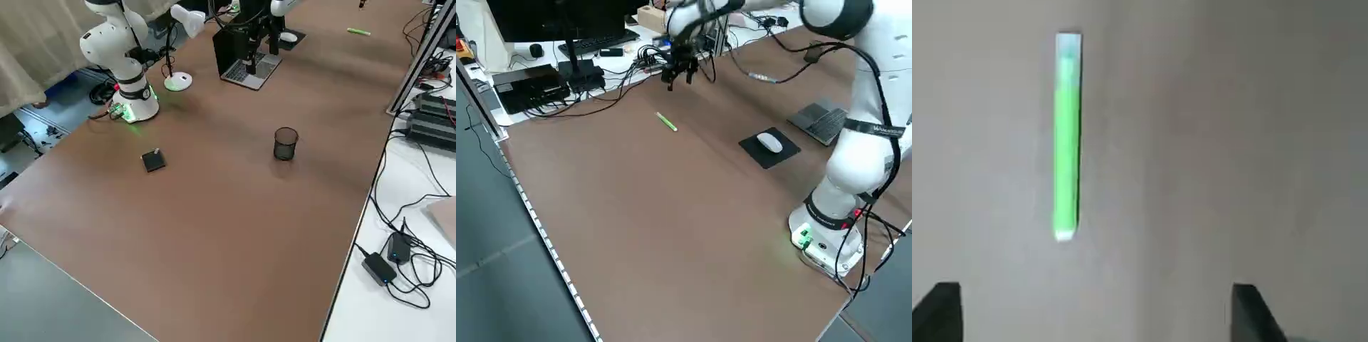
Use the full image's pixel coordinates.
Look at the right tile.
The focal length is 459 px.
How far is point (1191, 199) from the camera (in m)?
0.301
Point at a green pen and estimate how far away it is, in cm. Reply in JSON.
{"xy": [1065, 137], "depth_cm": 29.4}
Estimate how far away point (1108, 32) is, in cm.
28.4
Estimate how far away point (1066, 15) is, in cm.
28.3
